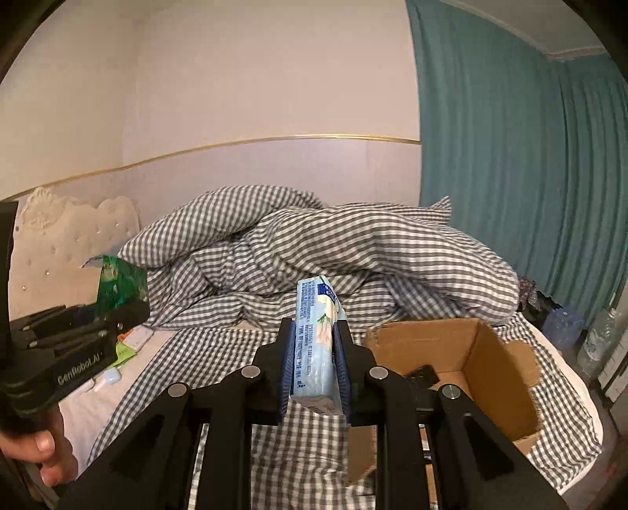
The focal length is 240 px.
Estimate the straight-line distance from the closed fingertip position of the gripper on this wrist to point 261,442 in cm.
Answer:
35.8

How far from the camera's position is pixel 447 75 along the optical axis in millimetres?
1036

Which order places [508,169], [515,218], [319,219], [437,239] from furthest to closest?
1. [515,218]
2. [508,169]
3. [319,219]
4. [437,239]

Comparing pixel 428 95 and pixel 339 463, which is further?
pixel 428 95

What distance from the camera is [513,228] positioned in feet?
4.78

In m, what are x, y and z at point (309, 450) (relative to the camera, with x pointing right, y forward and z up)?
(-0.007, 0.325, -0.321)

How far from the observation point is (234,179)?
1.36 metres

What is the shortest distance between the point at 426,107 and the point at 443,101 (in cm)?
14.9

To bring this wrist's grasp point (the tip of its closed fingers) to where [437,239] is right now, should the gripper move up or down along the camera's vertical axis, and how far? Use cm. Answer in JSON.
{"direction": "up", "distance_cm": 8.8}

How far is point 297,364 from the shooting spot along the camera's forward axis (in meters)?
0.10

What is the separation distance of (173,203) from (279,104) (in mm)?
948

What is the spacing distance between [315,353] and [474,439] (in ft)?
0.25

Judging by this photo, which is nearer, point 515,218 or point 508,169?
point 508,169

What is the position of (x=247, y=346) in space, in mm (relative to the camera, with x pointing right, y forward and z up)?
(-174, 588, -217)

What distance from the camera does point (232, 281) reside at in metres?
0.66

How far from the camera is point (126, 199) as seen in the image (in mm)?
1315

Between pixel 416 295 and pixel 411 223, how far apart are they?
6.41 inches

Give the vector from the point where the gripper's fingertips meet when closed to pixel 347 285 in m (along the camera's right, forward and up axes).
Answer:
(0.082, 0.467, -0.019)

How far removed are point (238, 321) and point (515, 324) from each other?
83.5 centimetres

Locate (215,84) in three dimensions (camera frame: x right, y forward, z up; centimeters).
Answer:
(-61.1, 110.3, 110.6)

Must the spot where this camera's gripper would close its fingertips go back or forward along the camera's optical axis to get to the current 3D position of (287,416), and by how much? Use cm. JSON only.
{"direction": "forward", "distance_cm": 26.8}

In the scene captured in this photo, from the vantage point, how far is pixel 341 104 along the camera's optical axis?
1.16m

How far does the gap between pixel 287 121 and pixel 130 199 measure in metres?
1.30

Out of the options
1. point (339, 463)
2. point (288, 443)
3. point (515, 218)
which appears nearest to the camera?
point (339, 463)

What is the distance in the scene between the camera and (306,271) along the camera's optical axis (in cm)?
60.2

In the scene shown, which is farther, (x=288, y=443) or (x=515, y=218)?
(x=515, y=218)

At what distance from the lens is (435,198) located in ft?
4.58
